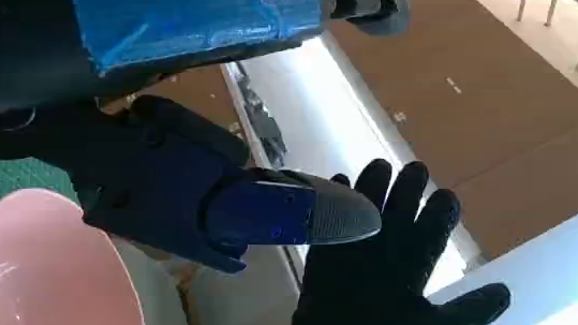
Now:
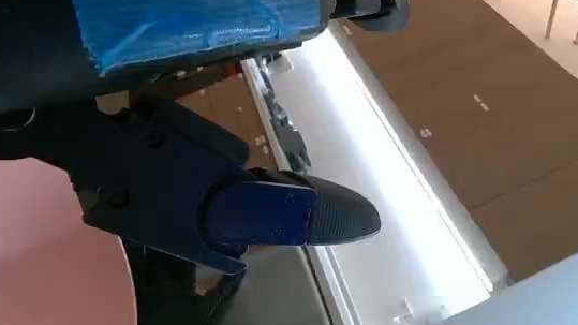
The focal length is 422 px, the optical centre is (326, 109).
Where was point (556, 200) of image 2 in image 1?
[526, 180]
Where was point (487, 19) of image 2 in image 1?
[460, 2]
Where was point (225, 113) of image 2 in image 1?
[198, 100]
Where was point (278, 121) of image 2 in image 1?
[252, 107]
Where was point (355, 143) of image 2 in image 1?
[331, 128]
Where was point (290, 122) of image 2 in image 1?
[264, 108]
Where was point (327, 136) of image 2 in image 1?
[302, 122]
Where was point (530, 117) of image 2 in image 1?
[502, 99]
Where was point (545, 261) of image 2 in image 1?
[516, 239]
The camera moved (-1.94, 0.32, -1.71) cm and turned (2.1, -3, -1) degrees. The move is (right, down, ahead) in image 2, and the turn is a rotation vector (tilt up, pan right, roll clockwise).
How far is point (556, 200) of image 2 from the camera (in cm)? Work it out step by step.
Same point in image 1: (526, 180)
Lens distortion: small
With the camera's turn undone = (526, 180) rotated by (-2.1, 3, 1) degrees = (554, 202)
Disparity in x = 554 − 556 = -2 px, too small to triangulate
Depth by eye ≈ 182.5 cm
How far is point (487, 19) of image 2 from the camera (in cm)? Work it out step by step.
Same point in image 1: (460, 2)
Lens distortion: small
With the camera's turn undone = (460, 2) rotated by (-2.1, 3, 1) degrees = (485, 19)
Disparity in x = 485 − 487 = -2 px, too small to triangulate
Depth by eye ≈ 255.6 cm
